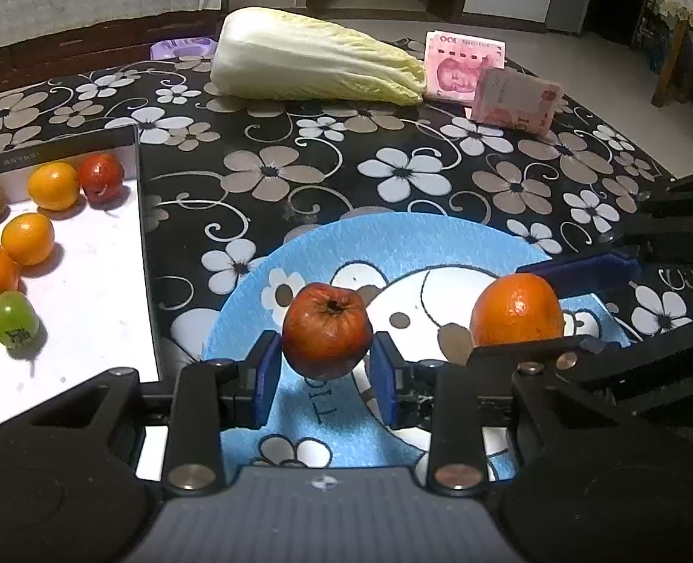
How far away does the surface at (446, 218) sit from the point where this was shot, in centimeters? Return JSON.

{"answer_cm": 24.7}

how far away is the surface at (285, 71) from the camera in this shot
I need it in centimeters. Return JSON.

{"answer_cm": 35.7}

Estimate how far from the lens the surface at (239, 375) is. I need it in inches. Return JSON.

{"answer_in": 4.7}

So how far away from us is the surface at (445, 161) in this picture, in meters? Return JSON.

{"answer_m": 0.360}

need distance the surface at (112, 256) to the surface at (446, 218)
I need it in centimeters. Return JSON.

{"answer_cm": 19.4}

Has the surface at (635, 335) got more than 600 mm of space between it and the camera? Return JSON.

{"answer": false}

